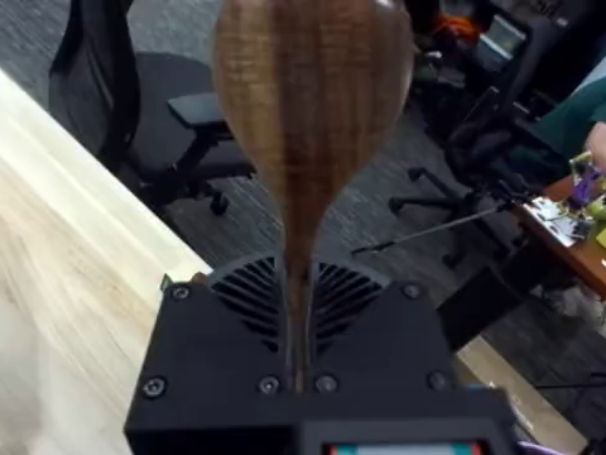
Seen from the camera, of the point at <432, 72> and the point at <22, 181> the further one is the point at <432, 72>.
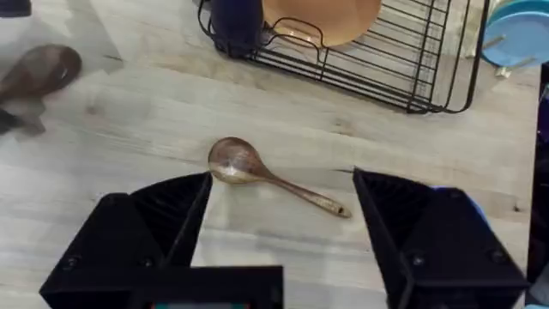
Seen from the camera, of the point at <177, 148> and the rack at <403, 69> the further one is the rack at <403, 69>.
